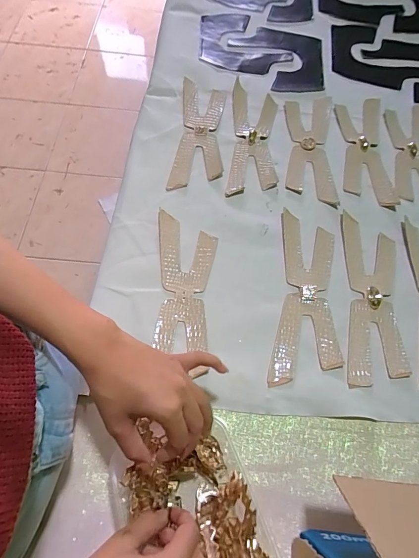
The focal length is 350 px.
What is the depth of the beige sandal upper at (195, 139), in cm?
56.7
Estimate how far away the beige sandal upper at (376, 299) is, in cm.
45.4
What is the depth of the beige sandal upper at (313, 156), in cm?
56.0
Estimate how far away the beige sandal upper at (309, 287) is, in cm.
45.2
